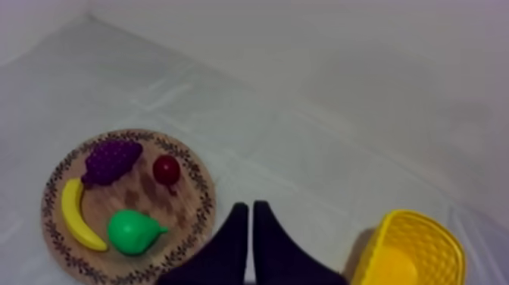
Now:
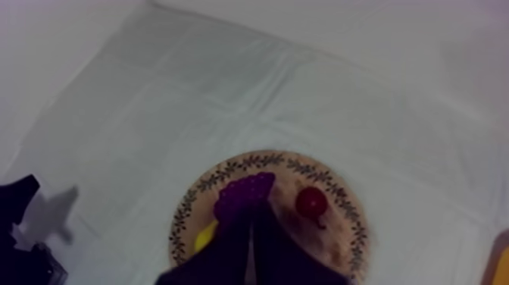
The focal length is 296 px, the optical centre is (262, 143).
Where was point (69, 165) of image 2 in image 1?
out of view
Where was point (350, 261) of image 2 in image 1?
[193, 225]
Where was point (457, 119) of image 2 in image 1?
[325, 131]
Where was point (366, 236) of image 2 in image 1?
[212, 206]
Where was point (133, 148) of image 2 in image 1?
[41, 117]
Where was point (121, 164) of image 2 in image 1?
[28, 127]
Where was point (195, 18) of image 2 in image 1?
[119, 33]
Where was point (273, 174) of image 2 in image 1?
[140, 145]
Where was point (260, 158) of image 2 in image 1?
[135, 134]
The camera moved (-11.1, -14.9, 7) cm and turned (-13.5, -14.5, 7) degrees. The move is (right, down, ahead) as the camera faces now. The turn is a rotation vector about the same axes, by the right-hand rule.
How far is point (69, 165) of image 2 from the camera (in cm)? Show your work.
Same point in image 1: out of view, so can't triangulate
Depth ~ 52.8 cm
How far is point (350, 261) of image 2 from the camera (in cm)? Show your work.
Same point in image 1: (193, 225)
Lens distortion: too large to triangulate
Depth ~ 39.6 cm
